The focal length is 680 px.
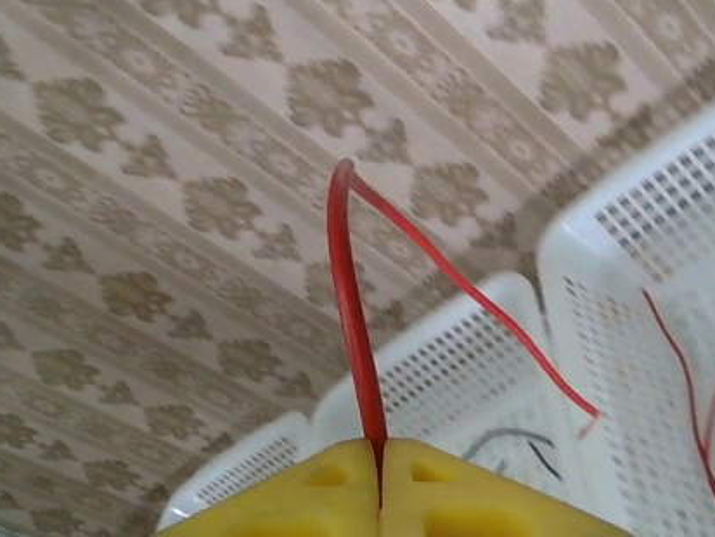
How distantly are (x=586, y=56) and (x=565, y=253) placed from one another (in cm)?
14.9

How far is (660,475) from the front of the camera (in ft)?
1.34

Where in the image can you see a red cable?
(350, 305)

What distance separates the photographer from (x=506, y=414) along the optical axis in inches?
23.67

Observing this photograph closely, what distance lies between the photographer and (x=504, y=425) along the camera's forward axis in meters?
0.60

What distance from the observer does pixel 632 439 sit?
1.368 ft

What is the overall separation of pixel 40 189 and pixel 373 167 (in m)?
0.28

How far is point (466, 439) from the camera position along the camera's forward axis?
0.63m

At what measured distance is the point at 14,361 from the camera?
2.332 ft

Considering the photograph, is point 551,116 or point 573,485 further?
point 551,116

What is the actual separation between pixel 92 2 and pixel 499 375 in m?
0.44

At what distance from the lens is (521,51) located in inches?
19.16

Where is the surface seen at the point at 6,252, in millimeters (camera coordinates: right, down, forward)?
(-317, -15, 614)

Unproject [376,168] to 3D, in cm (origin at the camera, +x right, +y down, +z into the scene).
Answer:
(1.6, -8.3, 55.5)

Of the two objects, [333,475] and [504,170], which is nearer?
[333,475]

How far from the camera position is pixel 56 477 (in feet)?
2.80

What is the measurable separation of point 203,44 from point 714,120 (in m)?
0.36

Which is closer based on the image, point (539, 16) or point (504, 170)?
point (539, 16)
